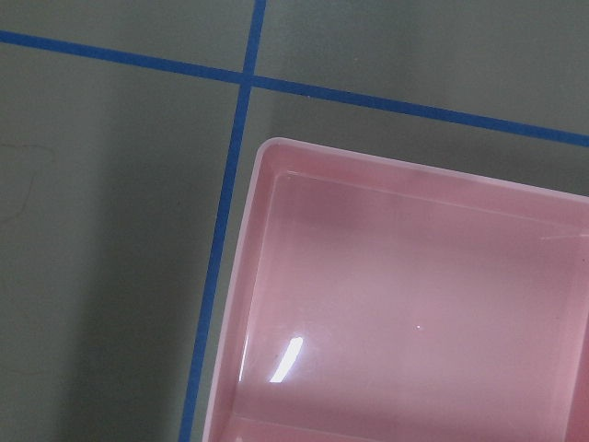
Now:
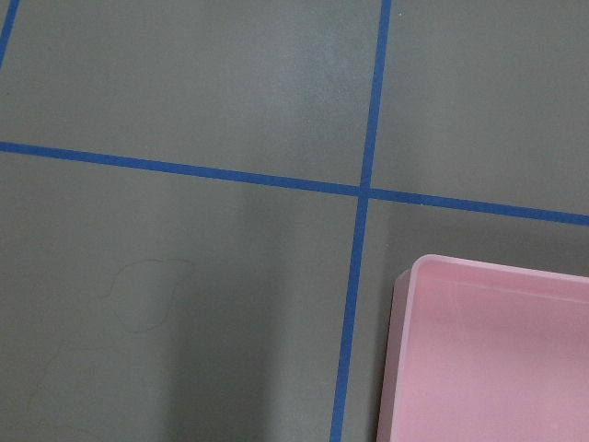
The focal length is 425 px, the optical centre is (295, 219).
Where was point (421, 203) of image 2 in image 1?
[309, 96]
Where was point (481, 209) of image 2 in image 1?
[372, 105]
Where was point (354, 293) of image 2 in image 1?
[230, 189]
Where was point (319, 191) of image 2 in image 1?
[198, 76]
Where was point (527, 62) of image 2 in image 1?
out of view
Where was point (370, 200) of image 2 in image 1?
[252, 88]
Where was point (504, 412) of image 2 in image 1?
[372, 313]
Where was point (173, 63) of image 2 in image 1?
out of view
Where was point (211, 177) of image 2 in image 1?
[75, 54]
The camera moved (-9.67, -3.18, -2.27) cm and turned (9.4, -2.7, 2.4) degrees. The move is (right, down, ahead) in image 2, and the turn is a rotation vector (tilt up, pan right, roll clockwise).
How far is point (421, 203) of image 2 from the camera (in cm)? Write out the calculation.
Same point in image 1: (309, 96)
Lens distortion: small
With the camera's turn undone = (309, 96) rotated by (-9.4, 2.7, -2.4) degrees = (325, 168)
Shift in x = 325 − 421 = -96 px
Pixels from centre = 325 − 295 = 30 px
Depth = (focal length × move right − pixels from centre × move ahead) / shift = (425 × (-9.67) − 30 × (-2.27)) / (-96) = (-4109.75 − (-68.1)) / (-96) = -4041.65 / (-96) = 42.1 cm
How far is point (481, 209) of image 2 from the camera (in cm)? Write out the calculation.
Same point in image 1: (372, 105)
Lens distortion: small
With the camera's turn undone = (372, 105) rotated by (-9.4, 2.7, -2.4) degrees = (387, 173)
Shift in x = 387 − 481 = -94 px
Pixels from centre = 387 − 295 = 92 px
Depth = (focal length × move right − pixels from centre × move ahead) / shift = (425 × (-9.67) − 92 × (-2.27)) / (-94) = (-4109.75 − (-208.84)) / (-94) = -3900.91 / (-94) = 41.5 cm
